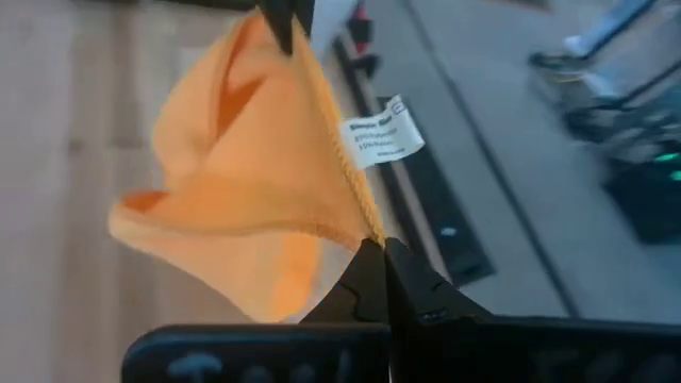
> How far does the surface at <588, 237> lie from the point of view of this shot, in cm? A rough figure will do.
Approx. 206cm
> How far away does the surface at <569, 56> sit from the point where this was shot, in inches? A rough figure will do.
Approx. 124in
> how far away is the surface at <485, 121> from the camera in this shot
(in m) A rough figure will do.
Approx. 2.25m
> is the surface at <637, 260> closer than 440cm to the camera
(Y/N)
Y
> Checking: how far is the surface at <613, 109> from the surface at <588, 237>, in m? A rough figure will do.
Approx. 1.44m
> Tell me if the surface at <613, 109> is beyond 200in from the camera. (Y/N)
N
